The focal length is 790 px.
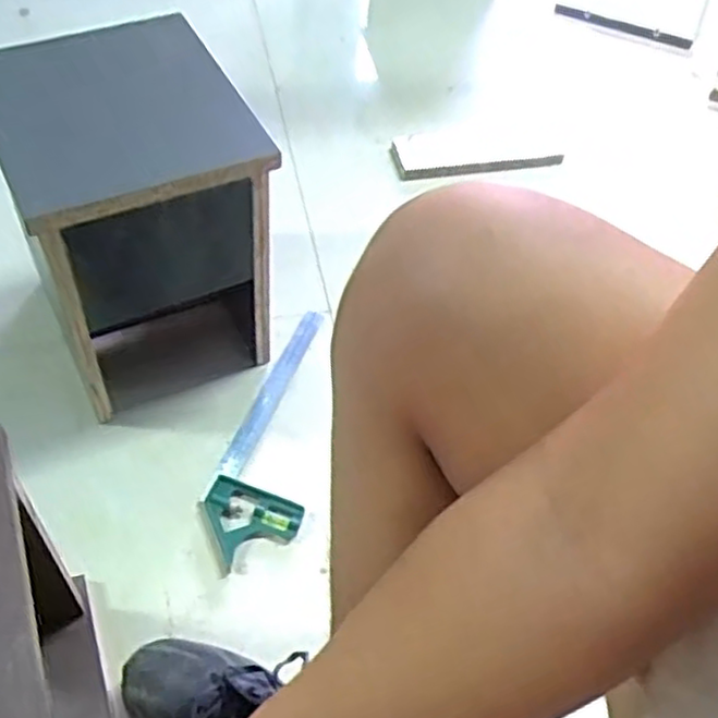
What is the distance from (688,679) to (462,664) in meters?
0.10

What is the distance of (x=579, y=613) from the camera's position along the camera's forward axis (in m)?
0.29

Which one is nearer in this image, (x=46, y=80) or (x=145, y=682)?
(x=145, y=682)

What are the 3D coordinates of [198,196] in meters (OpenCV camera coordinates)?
(-0.146, -0.147, 0.726)

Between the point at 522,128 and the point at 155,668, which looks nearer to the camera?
the point at 155,668

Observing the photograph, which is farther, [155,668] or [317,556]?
[317,556]

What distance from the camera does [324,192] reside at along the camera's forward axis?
4.358ft

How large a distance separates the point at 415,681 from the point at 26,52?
2.378ft

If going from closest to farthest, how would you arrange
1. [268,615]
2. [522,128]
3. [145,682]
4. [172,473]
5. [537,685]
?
[537,685] < [145,682] < [268,615] < [172,473] < [522,128]

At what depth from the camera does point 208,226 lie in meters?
0.77

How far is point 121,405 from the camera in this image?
3.020 feet

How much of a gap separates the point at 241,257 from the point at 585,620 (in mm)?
606

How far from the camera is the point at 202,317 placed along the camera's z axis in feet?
3.17

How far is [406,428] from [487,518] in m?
0.10

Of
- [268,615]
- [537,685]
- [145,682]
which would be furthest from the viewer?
[268,615]

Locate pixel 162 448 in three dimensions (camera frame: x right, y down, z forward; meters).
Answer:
(-0.220, 0.100, 0.881)

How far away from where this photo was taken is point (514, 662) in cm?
30.1

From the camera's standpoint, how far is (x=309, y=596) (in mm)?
791

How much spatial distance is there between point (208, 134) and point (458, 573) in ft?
2.43

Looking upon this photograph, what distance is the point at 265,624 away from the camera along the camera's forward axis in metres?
0.77

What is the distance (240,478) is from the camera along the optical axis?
2.787 ft

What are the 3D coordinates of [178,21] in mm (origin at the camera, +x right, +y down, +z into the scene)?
(-185, -344, 824)

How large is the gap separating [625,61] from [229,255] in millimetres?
1172
